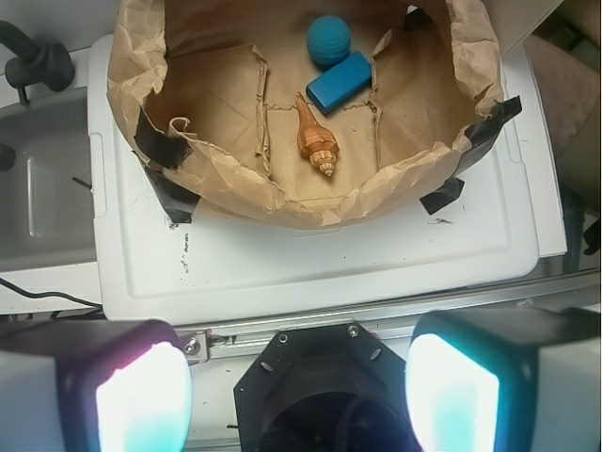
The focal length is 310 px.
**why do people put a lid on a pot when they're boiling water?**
a lid keeps the heat in so the water boils faster.

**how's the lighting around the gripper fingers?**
there's a bright, bluish-white glow on the fingers that looks washed out.

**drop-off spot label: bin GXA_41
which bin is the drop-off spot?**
the drop-off spot is bin GXA_41.

**Find which of the blue ball @ (328, 40) and the spot at pixel (63, 95) lies farther from the camera.**
the spot at pixel (63, 95)

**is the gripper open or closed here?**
the gripper is open, with its two fingers spread apart.

**From where this photo was taken, how far away is the spot at pixel (302, 51)?**
29.4 cm

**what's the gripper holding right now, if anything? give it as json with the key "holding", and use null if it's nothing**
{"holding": null}

